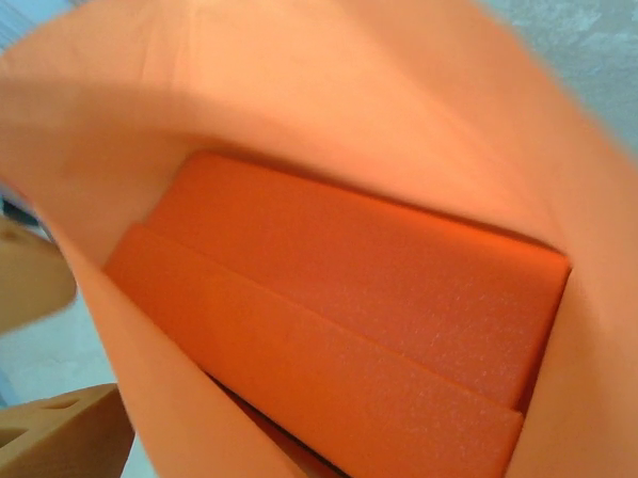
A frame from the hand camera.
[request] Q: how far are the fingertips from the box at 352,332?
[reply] Close to 0.8 in.
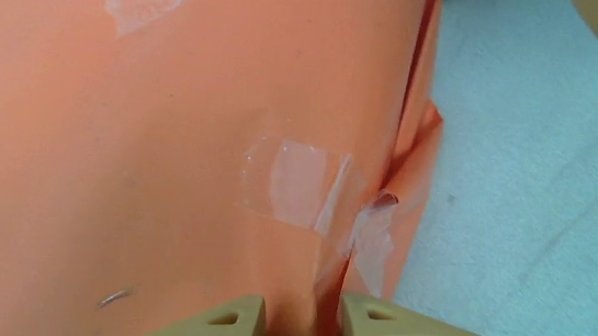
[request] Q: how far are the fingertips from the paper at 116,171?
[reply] Close to 2.4 in.
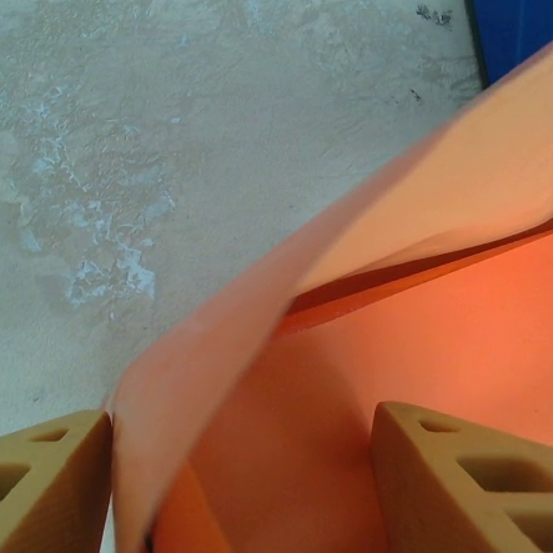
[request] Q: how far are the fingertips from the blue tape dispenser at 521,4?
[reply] Close to 13.4 in.
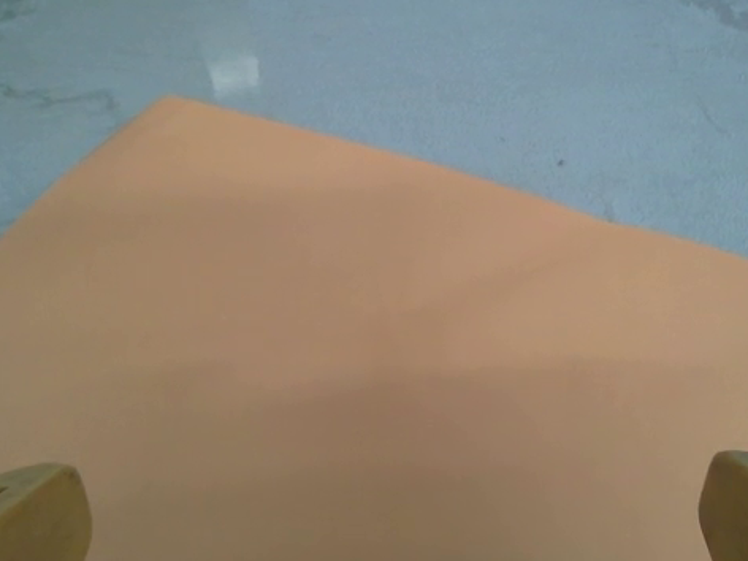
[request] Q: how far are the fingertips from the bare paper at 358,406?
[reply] Close to 3.5 in.
